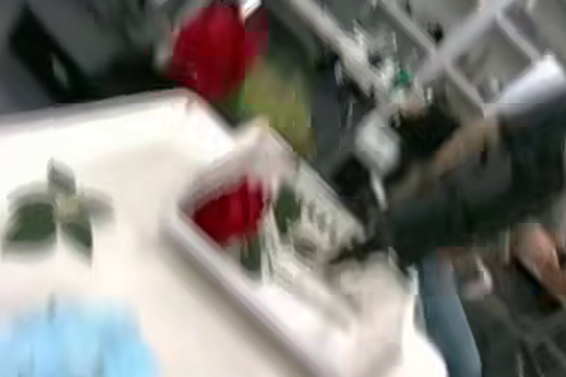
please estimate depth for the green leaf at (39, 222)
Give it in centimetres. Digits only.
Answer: 61.5
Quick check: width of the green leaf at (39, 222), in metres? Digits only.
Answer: 0.052
